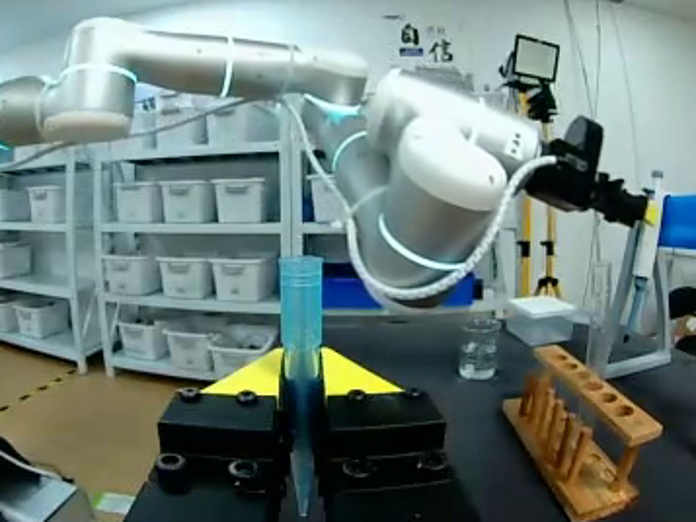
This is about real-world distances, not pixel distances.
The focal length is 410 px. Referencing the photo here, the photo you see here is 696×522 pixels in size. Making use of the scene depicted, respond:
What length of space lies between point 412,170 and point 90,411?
2114mm

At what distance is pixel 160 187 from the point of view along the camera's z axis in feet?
7.035

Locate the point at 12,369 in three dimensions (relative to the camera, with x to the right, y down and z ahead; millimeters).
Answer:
(-2138, 813, 1964)

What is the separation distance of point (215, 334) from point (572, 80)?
2859mm

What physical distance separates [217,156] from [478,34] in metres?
1.914

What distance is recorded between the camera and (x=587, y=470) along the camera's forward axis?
1.011 feet

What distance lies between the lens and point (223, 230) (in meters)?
2.063

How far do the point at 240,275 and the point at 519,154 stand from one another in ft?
6.054

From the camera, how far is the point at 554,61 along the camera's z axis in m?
1.701

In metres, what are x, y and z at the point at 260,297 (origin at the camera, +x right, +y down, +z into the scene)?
(-0.456, 0.194, 2.123)

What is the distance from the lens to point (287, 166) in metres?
2.006

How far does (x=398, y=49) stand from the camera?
2421mm

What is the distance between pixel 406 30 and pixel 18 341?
350.7 cm

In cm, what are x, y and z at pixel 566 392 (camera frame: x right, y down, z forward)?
(31.3, 19.6, 50.9)

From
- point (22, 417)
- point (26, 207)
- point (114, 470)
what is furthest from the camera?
point (26, 207)

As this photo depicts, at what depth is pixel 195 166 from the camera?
245.9cm

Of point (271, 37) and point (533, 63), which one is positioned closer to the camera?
point (533, 63)

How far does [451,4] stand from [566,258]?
6.211 ft

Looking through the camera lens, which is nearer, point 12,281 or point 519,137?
point 519,137

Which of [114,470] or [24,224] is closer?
[114,470]

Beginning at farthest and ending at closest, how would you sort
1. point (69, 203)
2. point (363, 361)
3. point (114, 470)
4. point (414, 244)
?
point (69, 203), point (114, 470), point (363, 361), point (414, 244)

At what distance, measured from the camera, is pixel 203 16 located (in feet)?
8.011

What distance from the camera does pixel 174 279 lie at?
6.964ft
